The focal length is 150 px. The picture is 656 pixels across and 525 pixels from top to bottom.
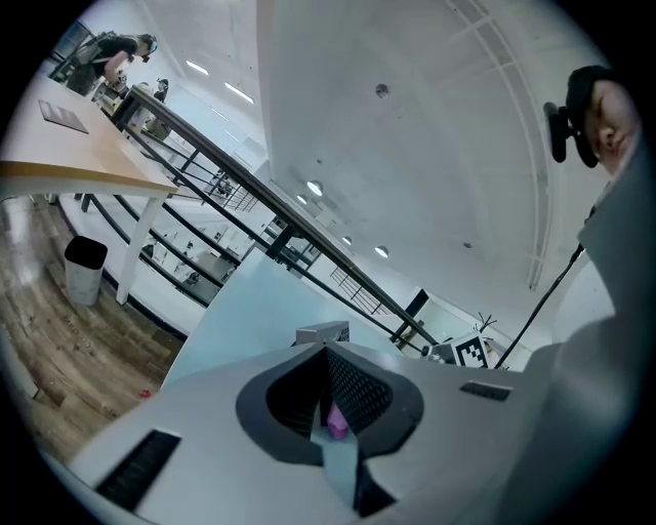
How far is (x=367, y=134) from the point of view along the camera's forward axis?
233.2 cm

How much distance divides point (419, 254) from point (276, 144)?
4.922 metres

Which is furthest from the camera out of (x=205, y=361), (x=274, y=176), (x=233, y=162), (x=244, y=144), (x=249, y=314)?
(x=274, y=176)

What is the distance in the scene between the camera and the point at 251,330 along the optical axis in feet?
0.806

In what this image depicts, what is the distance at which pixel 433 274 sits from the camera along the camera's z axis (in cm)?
423.3

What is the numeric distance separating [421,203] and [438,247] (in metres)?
1.264

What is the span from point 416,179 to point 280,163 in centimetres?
438.7

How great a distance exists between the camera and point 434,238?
323.4 centimetres

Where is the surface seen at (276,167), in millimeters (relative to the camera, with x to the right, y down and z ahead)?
(-1880, -3494, 4915)

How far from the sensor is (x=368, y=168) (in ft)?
10.048

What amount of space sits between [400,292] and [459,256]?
2.873m

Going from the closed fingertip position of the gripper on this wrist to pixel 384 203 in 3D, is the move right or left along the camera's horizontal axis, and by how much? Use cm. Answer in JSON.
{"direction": "right", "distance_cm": 139.9}

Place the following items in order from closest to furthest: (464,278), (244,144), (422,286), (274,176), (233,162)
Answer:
(233,162) → (464,278) → (244,144) → (422,286) → (274,176)

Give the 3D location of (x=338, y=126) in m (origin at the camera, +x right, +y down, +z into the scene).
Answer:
(0.209, -2.755, 2.492)

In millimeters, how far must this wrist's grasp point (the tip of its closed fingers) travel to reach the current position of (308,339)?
81

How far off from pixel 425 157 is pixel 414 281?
4357mm

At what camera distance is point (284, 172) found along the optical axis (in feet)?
17.503

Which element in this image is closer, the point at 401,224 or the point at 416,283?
the point at 401,224

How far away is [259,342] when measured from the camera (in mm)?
234

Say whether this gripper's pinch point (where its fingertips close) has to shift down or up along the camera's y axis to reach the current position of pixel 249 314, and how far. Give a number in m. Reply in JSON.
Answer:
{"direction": "down", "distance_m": 0.046}

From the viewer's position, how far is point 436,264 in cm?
380.5

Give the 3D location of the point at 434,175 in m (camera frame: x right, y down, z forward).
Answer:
(1.823, -1.526, 2.152)

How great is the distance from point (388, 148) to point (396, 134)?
0.317 m

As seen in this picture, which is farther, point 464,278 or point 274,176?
point 274,176

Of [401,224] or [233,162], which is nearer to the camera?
[233,162]

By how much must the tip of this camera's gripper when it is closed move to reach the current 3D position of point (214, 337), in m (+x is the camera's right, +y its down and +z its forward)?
(-0.165, 0.049, 0.064)

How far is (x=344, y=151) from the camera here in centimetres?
301.8
